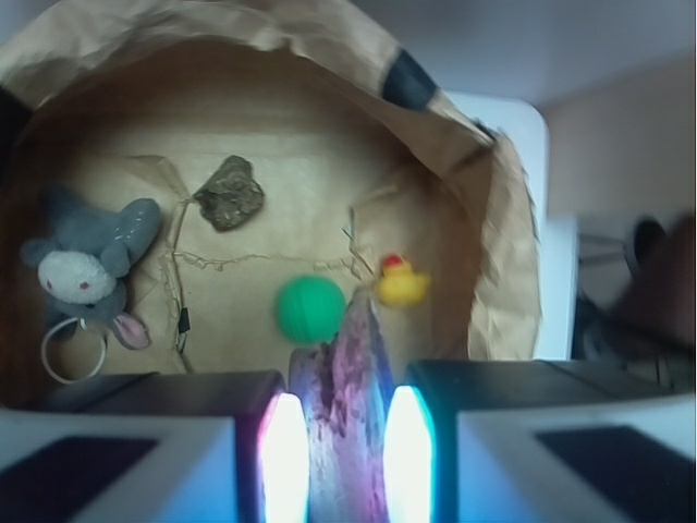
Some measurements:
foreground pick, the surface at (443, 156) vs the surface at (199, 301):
the surface at (443, 156)
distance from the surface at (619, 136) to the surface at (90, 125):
290 mm
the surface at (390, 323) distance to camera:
234 mm
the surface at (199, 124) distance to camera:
195 mm
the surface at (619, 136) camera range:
186 mm
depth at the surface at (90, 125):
184 mm
